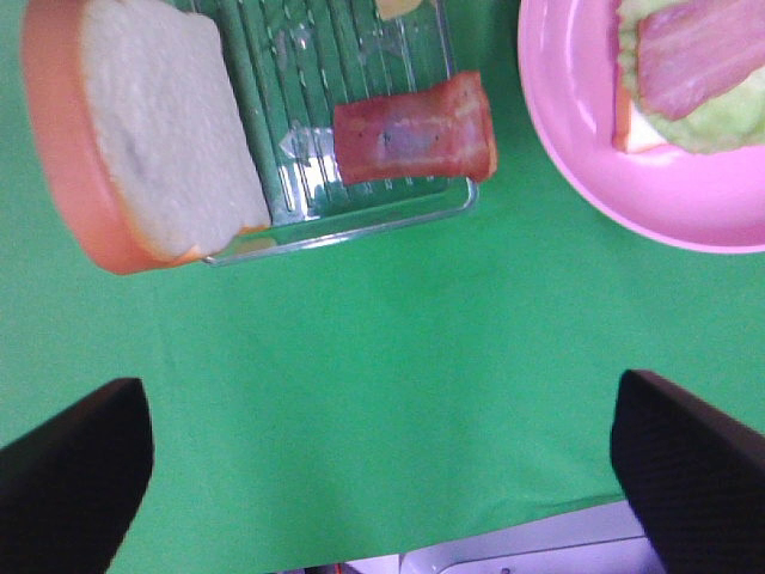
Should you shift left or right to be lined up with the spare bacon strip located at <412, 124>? Right.
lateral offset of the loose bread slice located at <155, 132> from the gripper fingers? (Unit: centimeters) 7.7 centimeters to the left.
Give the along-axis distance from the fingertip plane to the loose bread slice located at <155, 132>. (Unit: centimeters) 10.9 centimeters.
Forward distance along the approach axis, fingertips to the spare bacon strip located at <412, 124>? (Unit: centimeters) 20.0 centimeters.
